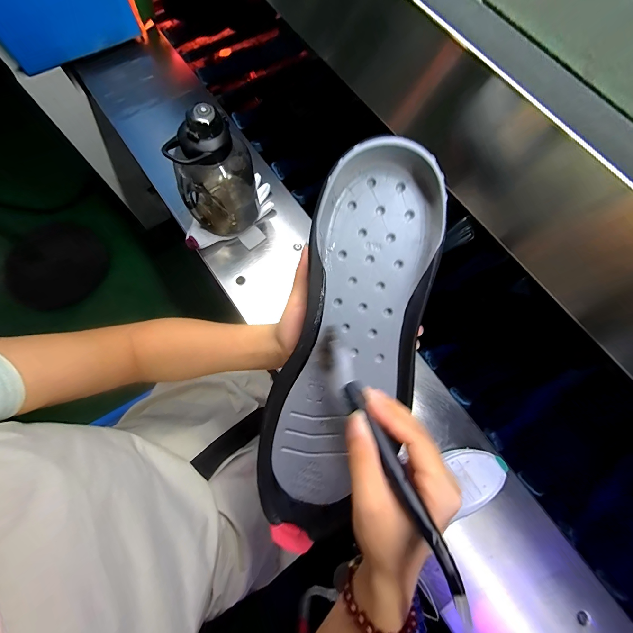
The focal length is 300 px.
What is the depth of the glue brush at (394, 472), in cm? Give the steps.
Edge pixels: (322, 337), (453, 596)
Actual size across the line of sight ≈ 20.0 cm
Size in pixels = √((453 − 322)² + (596 − 337)²) = 290 px
Depth = focal length × actual size / size in pixels = 300 × 20.0 / 290 = 20.7 cm
